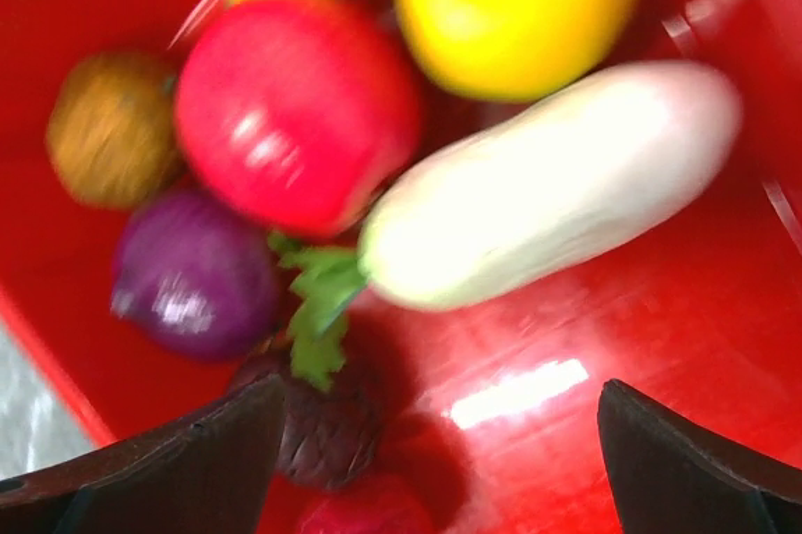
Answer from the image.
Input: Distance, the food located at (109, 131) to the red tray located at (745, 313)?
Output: 10.2 in
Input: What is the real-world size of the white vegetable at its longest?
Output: 5.1 in
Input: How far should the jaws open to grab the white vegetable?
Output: 2.0 in
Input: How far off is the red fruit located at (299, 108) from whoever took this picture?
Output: 6.4 in
